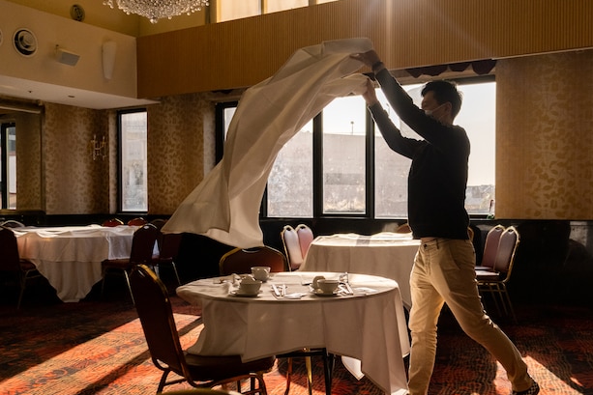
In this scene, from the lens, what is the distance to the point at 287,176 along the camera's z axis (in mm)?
8883

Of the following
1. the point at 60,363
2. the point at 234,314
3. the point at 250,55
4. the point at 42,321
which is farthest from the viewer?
the point at 250,55

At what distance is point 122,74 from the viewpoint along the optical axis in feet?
30.7

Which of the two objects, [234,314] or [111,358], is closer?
[234,314]

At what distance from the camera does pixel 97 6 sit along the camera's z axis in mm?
9547

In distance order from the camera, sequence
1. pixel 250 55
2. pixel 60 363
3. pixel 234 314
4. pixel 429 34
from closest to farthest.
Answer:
pixel 234 314, pixel 60 363, pixel 429 34, pixel 250 55

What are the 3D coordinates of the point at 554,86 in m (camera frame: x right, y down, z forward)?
(3.12, -1.35, 6.59)

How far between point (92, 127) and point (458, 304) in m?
9.45

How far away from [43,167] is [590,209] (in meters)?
8.51

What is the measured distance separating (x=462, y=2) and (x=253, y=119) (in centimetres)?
533

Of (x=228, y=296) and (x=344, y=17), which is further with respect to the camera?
(x=344, y=17)

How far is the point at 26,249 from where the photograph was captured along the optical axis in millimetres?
7010

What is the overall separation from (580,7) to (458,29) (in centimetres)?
141

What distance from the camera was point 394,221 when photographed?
7.62 m

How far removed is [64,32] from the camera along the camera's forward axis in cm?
873

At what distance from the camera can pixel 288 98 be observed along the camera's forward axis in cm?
255

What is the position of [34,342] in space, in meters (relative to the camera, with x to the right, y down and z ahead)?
(-2.31, 1.29, 5.08)

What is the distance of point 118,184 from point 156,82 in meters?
2.34

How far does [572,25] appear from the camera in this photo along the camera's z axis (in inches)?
242

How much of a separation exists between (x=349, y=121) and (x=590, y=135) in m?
3.35

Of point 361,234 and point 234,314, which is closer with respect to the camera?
point 234,314

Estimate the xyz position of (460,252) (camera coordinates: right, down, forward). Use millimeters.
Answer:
(797, 267, 2641)

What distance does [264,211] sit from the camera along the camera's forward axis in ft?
30.0
